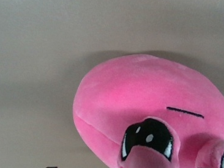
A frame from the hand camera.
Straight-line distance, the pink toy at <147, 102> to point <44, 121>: 21 cm.
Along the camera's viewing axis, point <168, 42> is 31 cm out.
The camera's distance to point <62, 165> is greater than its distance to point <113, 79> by 16 cm.
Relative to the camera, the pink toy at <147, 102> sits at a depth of 20 cm.
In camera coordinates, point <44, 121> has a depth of 37 cm.
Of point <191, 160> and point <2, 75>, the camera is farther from point <2, 75>.
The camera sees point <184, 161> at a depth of 19 cm.
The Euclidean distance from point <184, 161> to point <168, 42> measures 17 cm.
